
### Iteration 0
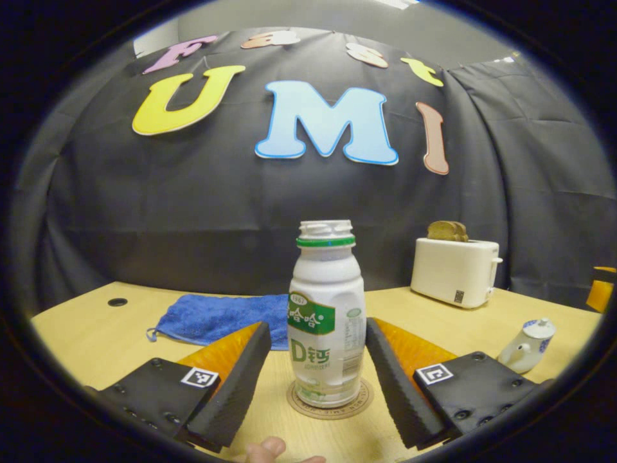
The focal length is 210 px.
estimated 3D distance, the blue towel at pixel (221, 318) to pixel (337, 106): 0.587 m
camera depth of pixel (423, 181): 0.523 m

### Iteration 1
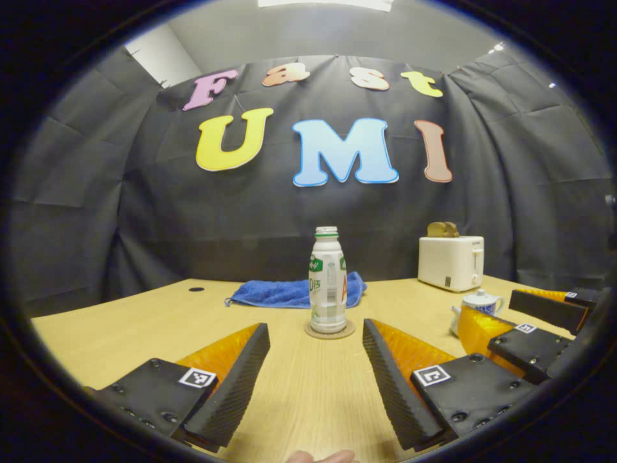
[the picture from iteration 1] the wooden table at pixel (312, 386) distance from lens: 0.172 m
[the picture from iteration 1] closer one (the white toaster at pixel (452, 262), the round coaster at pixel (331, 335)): The round coaster
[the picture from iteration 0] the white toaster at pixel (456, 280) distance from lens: 0.367 m
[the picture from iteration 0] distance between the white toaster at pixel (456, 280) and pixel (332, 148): 0.448 m
